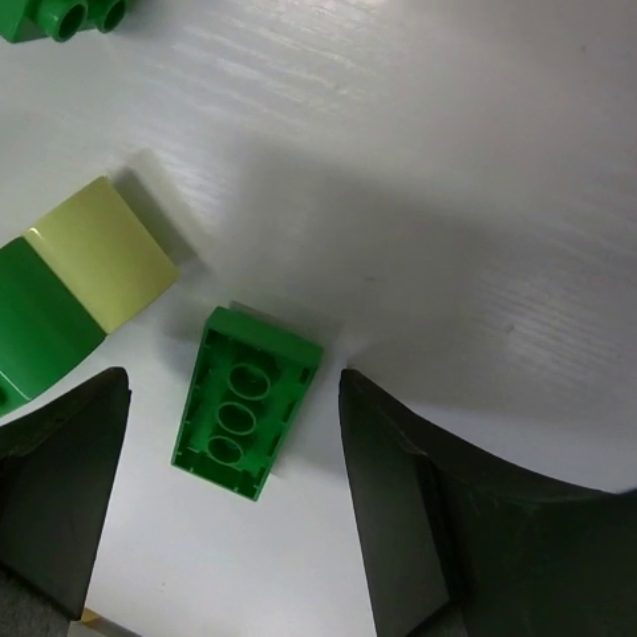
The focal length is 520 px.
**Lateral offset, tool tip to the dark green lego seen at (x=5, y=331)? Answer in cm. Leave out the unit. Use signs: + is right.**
-5

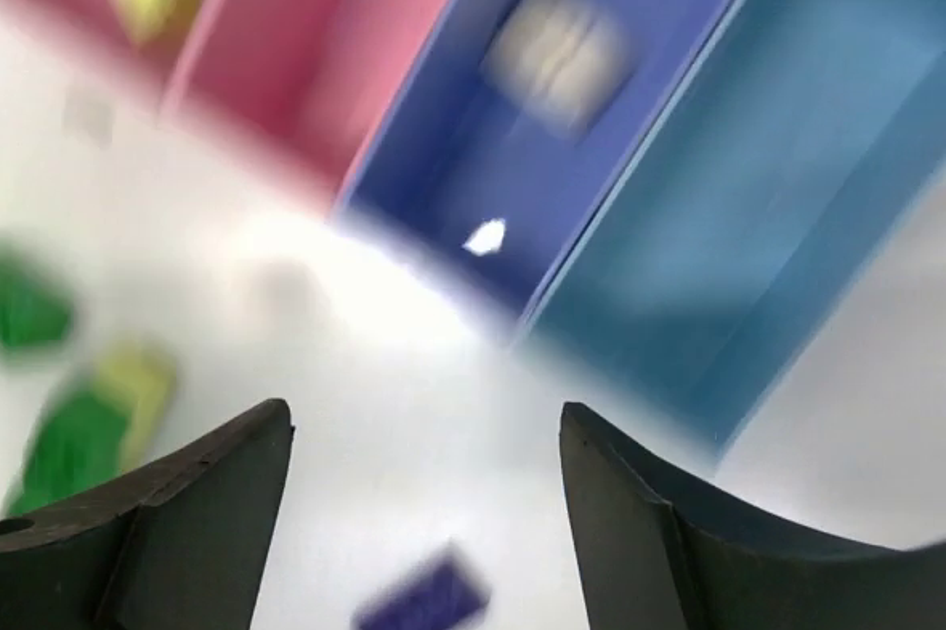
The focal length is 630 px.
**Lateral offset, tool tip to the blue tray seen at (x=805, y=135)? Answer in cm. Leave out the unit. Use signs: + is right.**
14

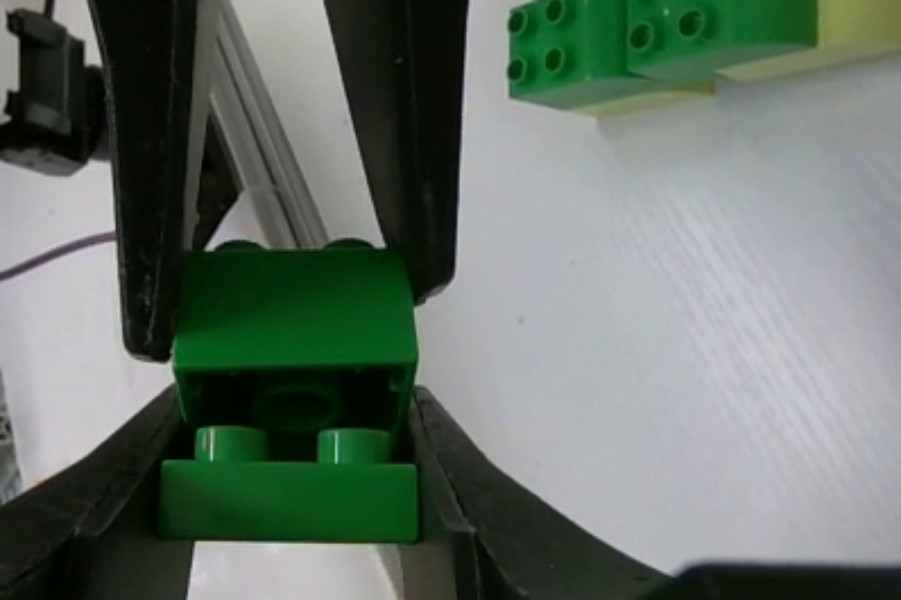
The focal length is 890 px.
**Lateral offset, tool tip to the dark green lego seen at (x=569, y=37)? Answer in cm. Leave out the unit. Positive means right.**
8

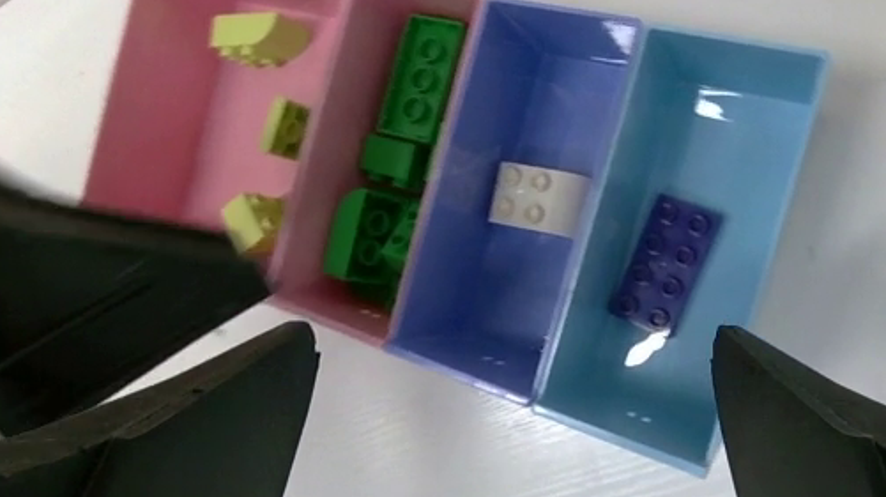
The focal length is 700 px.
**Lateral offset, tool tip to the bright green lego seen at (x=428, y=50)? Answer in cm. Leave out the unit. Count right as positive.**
-5

